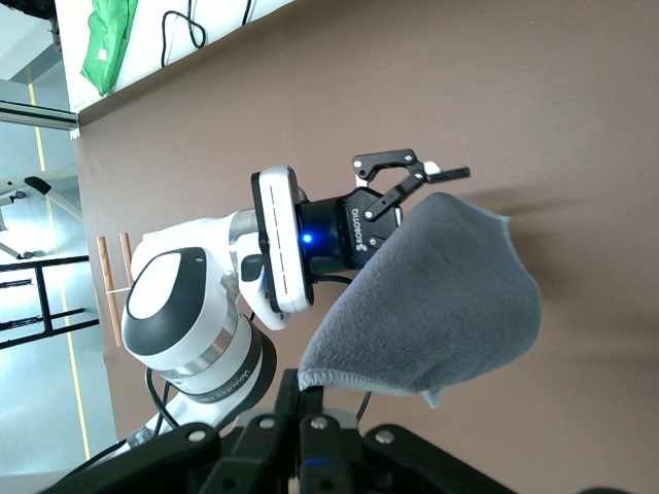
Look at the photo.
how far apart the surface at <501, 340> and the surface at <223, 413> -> Around 313 millimetres.
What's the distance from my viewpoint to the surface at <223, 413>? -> Close to 411 millimetres.
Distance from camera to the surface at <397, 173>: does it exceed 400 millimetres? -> yes
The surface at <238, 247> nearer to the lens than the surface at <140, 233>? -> yes
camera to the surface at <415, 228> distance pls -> Around 216 millimetres.
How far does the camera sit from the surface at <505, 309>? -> Roughly 208 millimetres from the viewpoint.
